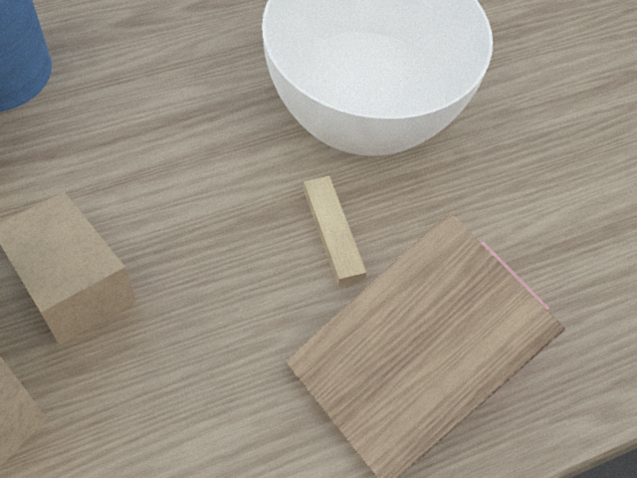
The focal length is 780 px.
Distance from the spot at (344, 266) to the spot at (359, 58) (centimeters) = 15.8
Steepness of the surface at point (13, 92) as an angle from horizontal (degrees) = 89
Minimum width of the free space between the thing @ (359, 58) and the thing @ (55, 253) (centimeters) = 12.9
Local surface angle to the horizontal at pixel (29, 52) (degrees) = 89
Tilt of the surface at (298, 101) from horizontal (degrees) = 83
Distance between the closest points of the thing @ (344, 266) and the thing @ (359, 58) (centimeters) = 1.9
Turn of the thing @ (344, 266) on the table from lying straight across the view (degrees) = 73
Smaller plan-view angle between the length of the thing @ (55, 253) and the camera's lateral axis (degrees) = 54
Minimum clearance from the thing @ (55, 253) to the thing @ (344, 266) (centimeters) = 10.7
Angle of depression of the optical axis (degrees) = 59
